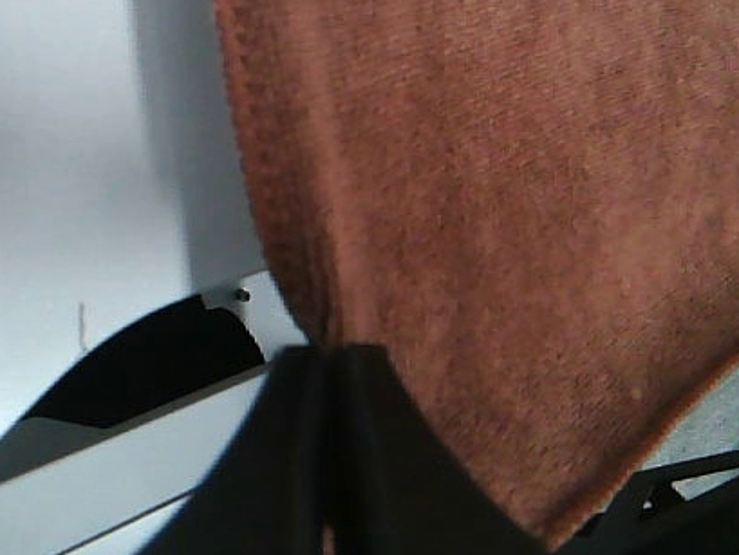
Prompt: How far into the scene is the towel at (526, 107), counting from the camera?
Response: about 186mm

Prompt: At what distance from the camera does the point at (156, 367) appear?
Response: about 167mm

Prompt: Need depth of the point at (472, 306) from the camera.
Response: about 178mm

